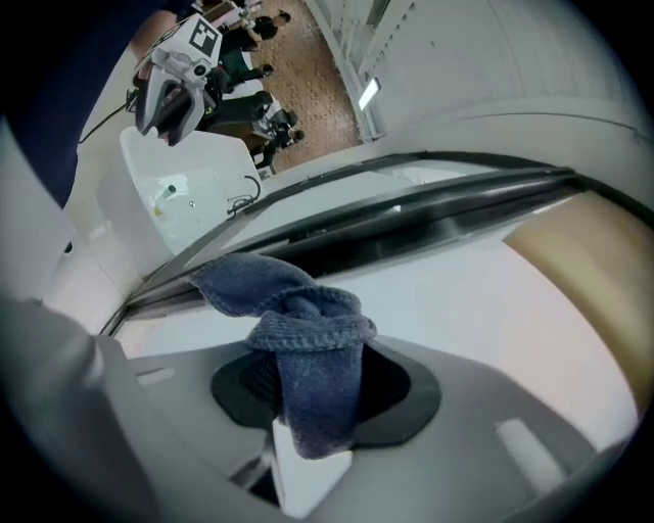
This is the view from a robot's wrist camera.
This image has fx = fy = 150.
far object the surface at (424,132) vs the surface at (289,296): surface at (424,132)
closer to viewer the blue-grey cloth at (307,337) vs the surface at (428,384): surface at (428,384)
the surface at (360,272) distance to camera (cm): 23.5
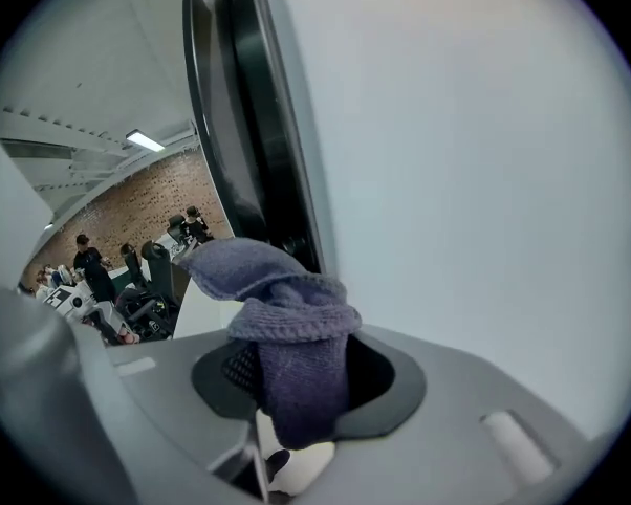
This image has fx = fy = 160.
far object the cloth at (284,326) vs the surface at (196,220): surface at (196,220)
the surface at (186,172) distance to camera (cm): 256.8
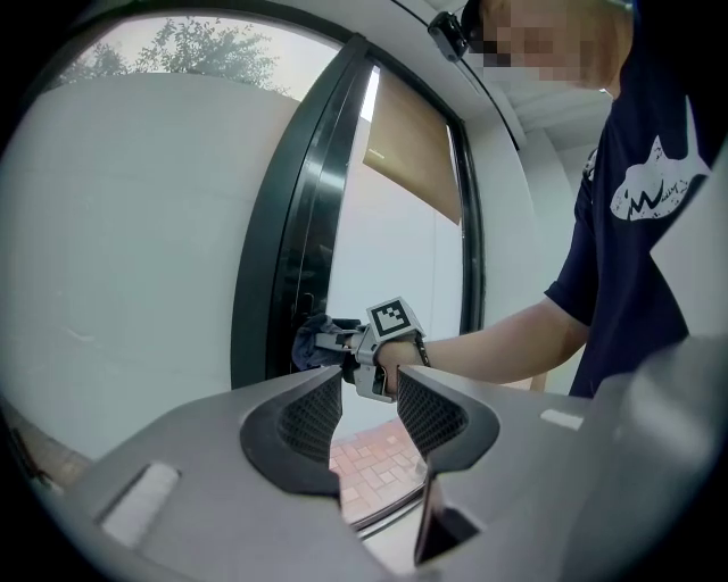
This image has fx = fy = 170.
far object the surface at (507,174) vs the surface at (284,269): surface at (507,174)
the cloth at (309,340) distance to camera (cm): 31.3
